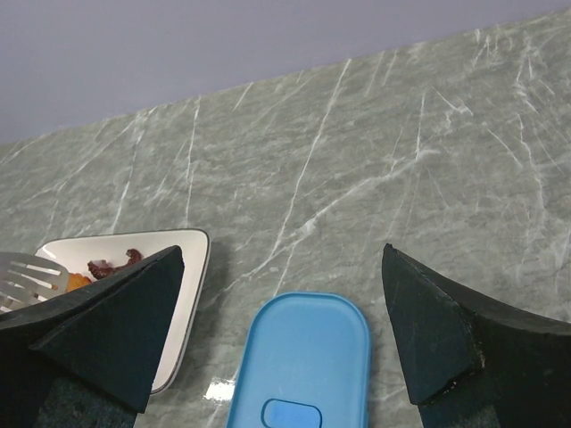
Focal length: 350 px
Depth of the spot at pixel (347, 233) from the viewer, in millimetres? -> Roughly 333 millimetres.
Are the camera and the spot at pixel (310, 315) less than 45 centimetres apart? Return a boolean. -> True
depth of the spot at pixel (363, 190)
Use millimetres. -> Roughly 354 millimetres.
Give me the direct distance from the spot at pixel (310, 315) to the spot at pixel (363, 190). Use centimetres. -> Roughly 13.7 centimetres.
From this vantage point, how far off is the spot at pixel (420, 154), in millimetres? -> Roughly 356 millimetres.
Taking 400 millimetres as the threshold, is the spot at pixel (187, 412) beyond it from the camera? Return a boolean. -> False
